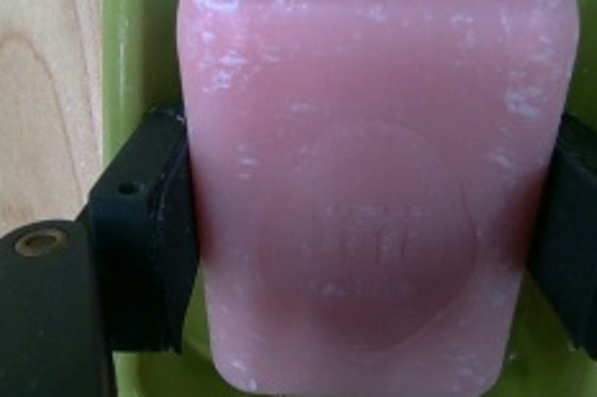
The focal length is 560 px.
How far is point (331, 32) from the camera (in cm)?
6.6
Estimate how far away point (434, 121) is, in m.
0.069
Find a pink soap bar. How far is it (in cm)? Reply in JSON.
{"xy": [377, 62], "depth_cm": 6.7}
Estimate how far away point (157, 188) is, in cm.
6.9
